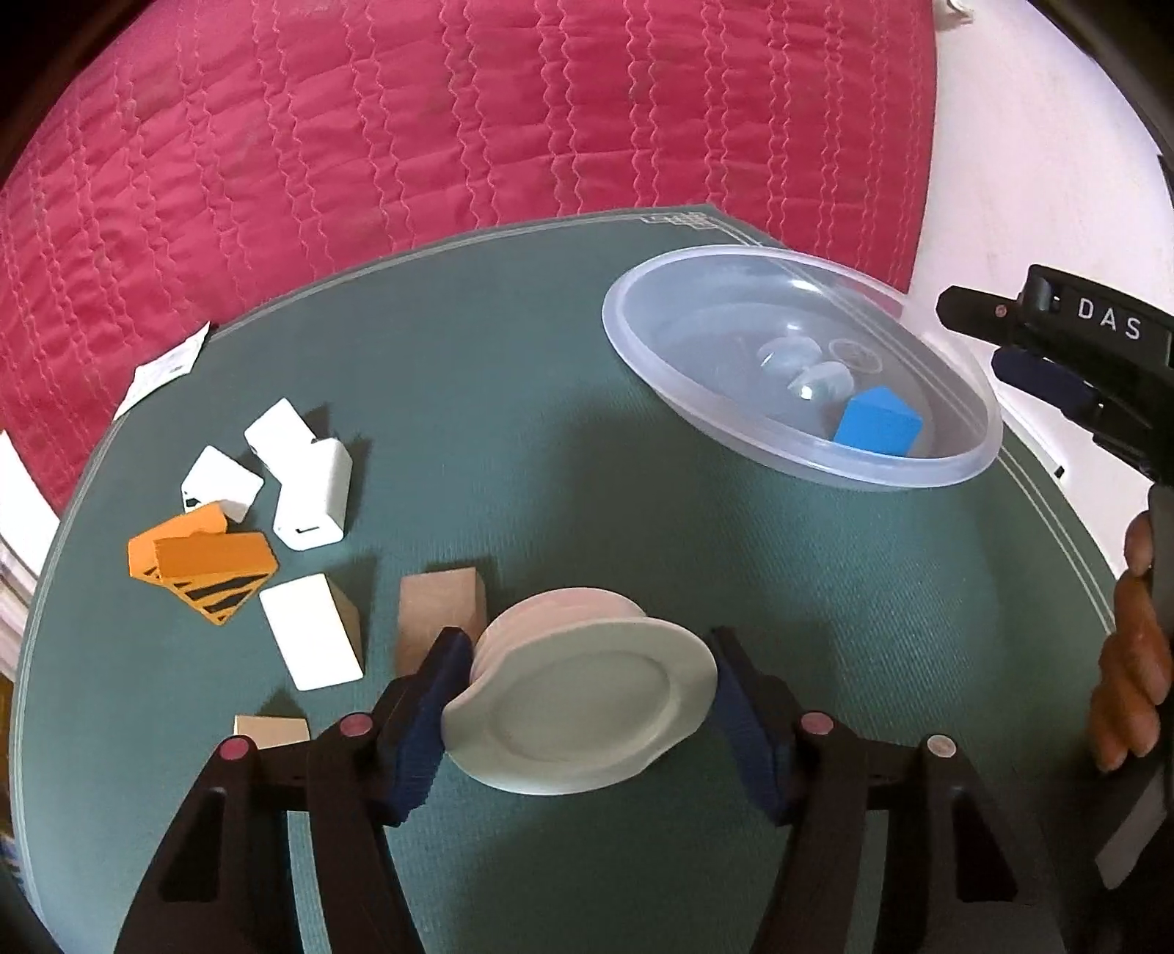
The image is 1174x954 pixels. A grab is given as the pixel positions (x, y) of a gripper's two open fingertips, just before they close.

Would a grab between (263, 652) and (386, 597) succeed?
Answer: Yes

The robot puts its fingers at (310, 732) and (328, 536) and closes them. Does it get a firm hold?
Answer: No

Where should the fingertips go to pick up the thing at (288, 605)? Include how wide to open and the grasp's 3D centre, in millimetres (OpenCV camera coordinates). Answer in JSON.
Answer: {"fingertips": [[266, 658], [387, 625]], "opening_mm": 50, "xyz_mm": [-87, 41, 124]}

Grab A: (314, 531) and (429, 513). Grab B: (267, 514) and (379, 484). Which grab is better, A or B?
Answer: B

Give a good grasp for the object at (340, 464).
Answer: [[273, 512], [370, 488]]

